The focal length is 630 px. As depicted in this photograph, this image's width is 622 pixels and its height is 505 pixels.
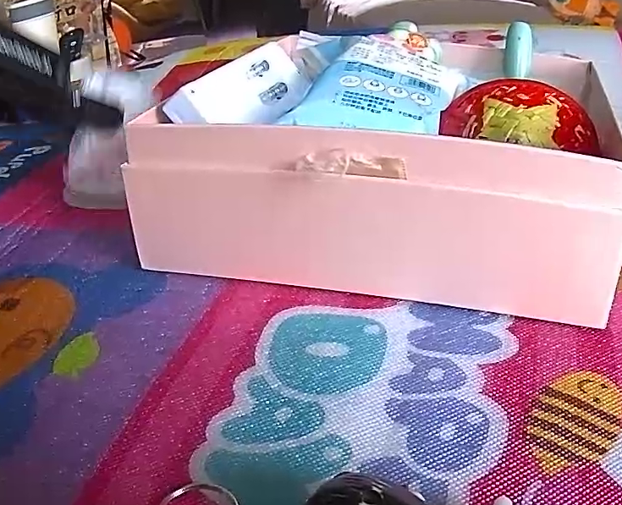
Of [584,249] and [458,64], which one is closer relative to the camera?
[584,249]

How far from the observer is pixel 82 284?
27.4cm

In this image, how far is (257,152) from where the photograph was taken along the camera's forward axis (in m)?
0.233

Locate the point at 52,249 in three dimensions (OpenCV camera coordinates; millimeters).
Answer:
(-134, -6, 308)

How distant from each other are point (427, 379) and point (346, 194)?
7.3cm

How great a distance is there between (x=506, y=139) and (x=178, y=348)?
0.529 ft

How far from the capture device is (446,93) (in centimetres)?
27.4

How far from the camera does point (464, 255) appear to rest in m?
0.225

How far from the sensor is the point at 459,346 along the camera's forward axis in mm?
217

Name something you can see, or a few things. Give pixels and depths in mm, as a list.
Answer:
- pink box (368, 221): 231 mm
- play mat (29, 340): 240 mm
- white tube (232, 91): 277 mm
- red ball (520, 111): 264 mm
- blue pouch (377, 85): 261 mm

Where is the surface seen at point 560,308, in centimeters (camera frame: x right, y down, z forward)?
(9.2, 1.9, 22.1)

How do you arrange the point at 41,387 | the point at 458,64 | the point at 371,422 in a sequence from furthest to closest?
1. the point at 458,64
2. the point at 41,387
3. the point at 371,422

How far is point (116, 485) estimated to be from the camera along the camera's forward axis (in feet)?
0.561

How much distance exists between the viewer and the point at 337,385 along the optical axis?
8.02 inches

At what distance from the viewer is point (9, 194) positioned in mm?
381

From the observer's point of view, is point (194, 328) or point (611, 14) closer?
point (194, 328)

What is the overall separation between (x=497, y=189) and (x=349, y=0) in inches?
70.21

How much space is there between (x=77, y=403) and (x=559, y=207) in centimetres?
17.9
